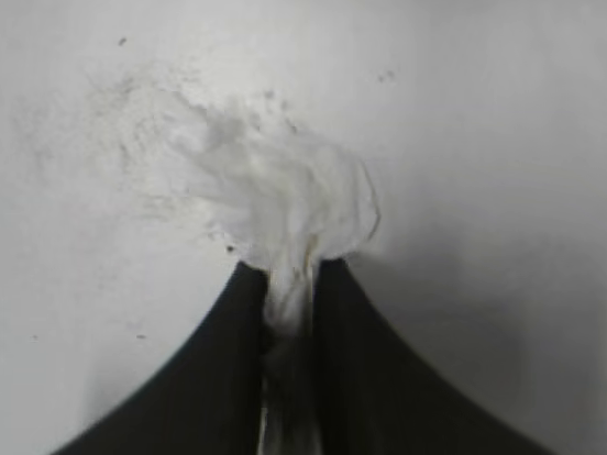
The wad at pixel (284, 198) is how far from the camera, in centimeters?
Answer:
~11.0 centimeters
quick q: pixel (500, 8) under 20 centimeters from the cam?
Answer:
yes
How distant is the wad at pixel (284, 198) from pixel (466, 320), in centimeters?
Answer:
~4.6 centimeters
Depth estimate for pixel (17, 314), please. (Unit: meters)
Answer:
~0.120 meters
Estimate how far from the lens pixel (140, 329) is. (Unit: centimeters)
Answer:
~11.9 centimeters
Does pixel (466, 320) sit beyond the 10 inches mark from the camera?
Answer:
no
